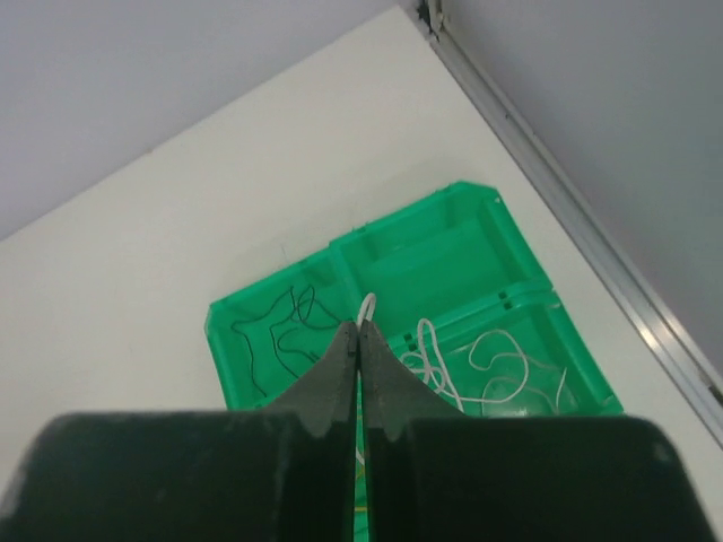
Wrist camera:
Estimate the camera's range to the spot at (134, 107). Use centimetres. 56.0 cm
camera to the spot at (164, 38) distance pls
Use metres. 0.500 m
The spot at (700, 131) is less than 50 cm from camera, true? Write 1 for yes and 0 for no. 1
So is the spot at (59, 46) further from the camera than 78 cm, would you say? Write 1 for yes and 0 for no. 0
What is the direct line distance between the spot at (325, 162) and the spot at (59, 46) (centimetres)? 30.5 cm
